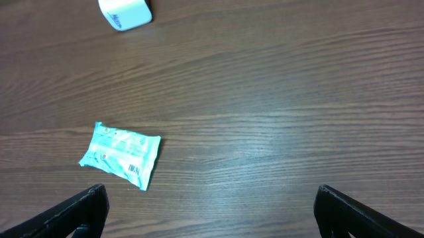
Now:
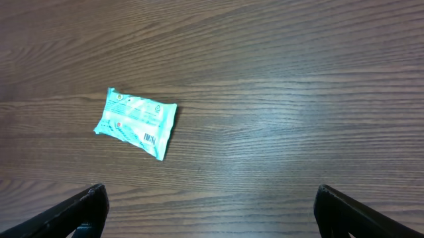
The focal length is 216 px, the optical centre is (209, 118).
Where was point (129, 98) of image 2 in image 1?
[116, 131]
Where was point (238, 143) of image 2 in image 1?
[217, 172]
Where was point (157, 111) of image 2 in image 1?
[142, 143]
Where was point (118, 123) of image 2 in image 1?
[103, 155]
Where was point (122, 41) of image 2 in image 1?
[111, 79]
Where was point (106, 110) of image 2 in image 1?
[93, 142]
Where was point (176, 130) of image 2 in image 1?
[159, 161]
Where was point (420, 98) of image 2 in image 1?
[364, 129]
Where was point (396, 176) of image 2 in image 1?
[353, 196]
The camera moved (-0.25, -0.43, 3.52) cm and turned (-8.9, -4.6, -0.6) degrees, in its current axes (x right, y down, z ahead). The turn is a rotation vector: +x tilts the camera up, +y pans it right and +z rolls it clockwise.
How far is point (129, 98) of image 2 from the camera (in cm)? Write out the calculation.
Same point in image 1: (116, 131)
Lens distortion: small
Corrected for the turn = (116, 131) rotated by (8.9, 4.6, 0.6) degrees = (136, 97)
Parallax in x = 136 − 129 = 7 px, too small to triangulate
Depth by eye ≈ 34.0 cm
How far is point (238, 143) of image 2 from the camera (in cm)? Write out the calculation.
Same point in image 1: (217, 172)
Lens distortion: small
Corrected for the turn = (217, 172) rotated by (8.9, 4.6, 0.6) degrees = (234, 138)
Parallax in y = 138 − 143 = -5 px, too small to triangulate
Depth by eye ≈ 30.7 cm
